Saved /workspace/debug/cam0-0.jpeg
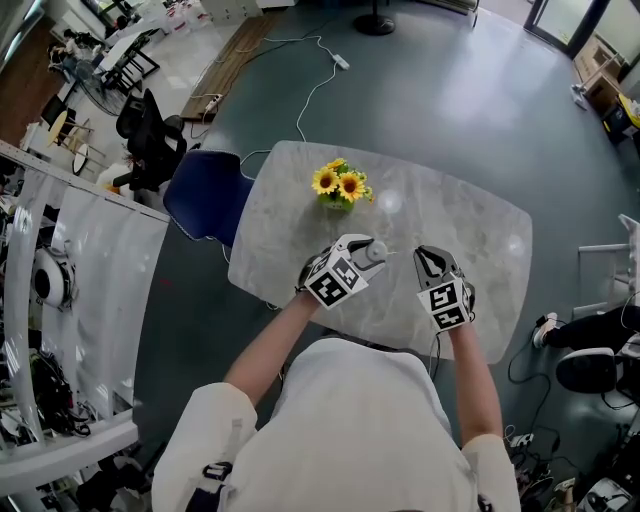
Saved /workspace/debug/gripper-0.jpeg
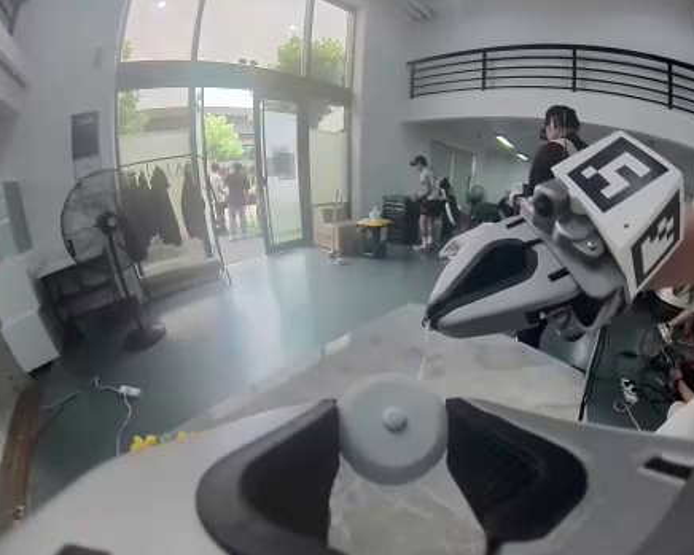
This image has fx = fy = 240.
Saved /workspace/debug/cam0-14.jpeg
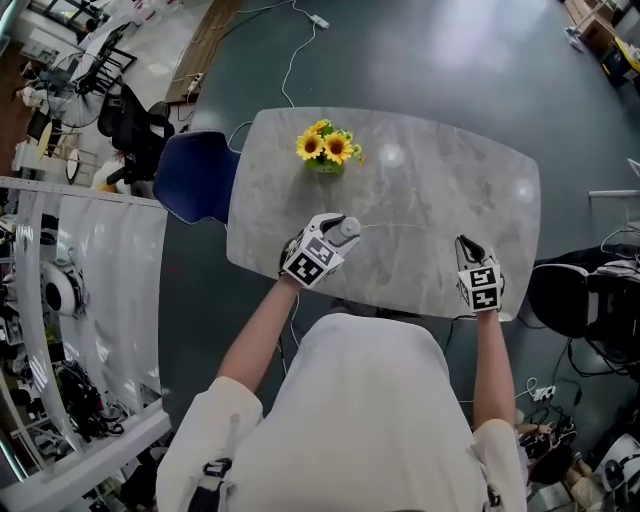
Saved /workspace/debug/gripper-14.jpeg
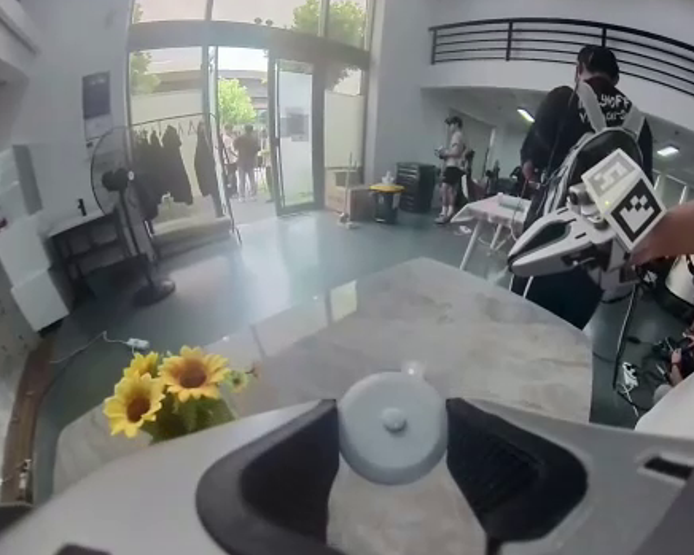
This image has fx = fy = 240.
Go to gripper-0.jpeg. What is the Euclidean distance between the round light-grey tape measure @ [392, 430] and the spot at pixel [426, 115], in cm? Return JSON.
{"value_cm": 541}

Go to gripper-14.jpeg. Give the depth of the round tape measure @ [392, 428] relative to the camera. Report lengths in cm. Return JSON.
{"value_cm": 9}

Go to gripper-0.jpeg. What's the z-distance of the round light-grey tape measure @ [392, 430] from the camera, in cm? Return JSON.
{"value_cm": 9}

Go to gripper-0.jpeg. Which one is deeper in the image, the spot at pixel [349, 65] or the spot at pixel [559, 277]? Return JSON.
{"value": "spot at pixel [349, 65]"}

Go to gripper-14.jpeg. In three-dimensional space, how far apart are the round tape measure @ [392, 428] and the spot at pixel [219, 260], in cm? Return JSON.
{"value_cm": 288}

